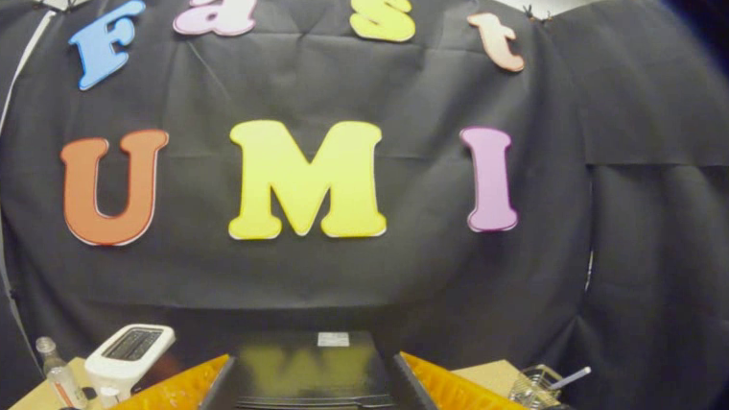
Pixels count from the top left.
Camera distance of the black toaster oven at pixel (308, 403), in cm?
26.7 centimetres
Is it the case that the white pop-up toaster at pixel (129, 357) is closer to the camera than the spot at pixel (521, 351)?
yes
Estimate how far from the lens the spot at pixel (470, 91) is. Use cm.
76.5 centimetres
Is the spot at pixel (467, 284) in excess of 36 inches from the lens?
no
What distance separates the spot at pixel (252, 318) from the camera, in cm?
59.5 centimetres
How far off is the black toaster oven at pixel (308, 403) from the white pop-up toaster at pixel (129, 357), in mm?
331 millimetres
